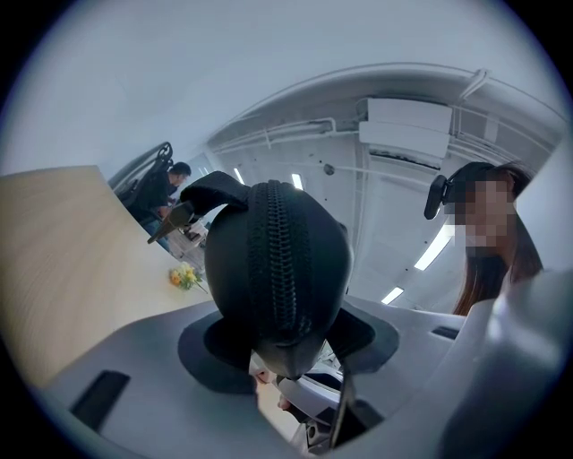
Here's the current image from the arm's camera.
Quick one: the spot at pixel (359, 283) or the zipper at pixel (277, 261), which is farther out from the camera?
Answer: the spot at pixel (359, 283)
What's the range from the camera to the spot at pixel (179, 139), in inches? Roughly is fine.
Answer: 44 inches
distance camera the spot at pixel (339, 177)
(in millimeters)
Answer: 2555 millimeters
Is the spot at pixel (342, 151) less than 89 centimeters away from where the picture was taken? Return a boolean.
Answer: false
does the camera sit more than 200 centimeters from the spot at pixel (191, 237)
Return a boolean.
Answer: true
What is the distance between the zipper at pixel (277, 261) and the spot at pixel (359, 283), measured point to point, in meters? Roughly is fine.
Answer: 5.02 meters
